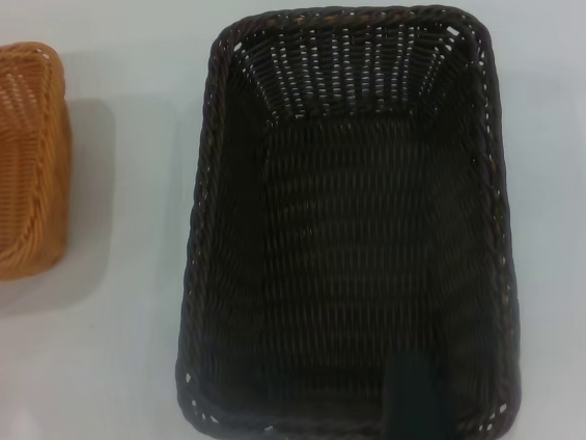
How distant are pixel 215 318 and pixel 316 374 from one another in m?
0.09

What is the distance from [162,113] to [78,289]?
176 mm

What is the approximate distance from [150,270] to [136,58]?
0.22 metres

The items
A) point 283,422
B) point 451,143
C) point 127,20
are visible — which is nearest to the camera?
point 283,422

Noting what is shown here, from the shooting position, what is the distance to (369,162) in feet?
1.68

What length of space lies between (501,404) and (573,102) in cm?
29.2

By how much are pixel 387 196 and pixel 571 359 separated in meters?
0.17

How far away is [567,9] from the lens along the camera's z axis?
566 millimetres

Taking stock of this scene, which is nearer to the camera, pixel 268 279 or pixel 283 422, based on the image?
pixel 283 422

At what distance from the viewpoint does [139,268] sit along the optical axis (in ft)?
1.71

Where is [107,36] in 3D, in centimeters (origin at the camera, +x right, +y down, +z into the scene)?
(-18.5, -18.3, 63.2)

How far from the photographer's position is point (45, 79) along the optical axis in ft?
1.67

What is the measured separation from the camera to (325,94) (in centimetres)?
52.4

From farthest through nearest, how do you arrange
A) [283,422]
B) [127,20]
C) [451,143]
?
1. [127,20]
2. [451,143]
3. [283,422]

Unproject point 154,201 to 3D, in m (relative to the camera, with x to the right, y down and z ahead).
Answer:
(-0.121, -0.016, 0.547)

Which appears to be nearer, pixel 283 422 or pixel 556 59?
pixel 283 422

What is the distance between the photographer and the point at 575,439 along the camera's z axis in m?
0.43

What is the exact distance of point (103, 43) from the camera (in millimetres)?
629

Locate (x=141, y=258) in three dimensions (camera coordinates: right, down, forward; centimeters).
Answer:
(-12.6, 3.3, 52.6)

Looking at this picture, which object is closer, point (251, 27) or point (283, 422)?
point (283, 422)

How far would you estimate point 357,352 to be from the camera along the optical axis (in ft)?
1.48

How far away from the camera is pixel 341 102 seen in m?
0.53

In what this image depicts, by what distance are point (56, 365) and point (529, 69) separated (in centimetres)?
46.1
